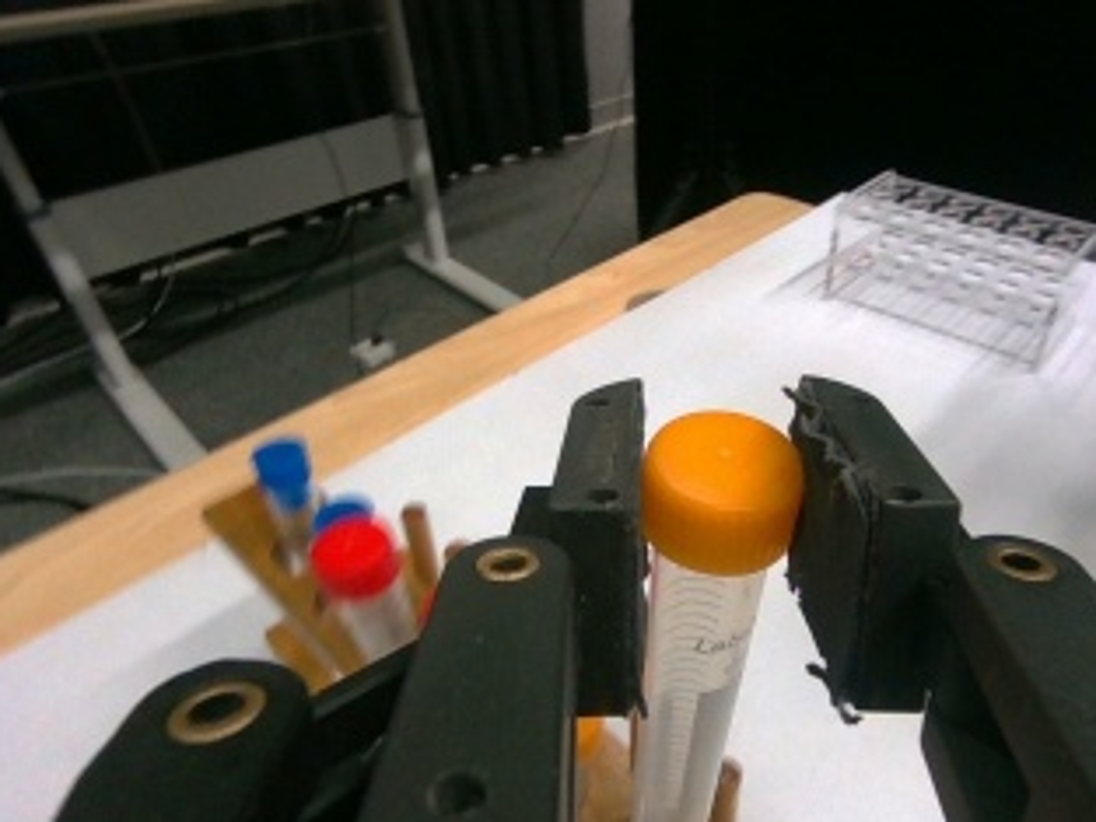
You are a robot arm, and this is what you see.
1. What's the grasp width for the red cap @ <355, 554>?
19 mm
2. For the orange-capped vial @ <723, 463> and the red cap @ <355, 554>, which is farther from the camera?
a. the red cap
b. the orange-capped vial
a.
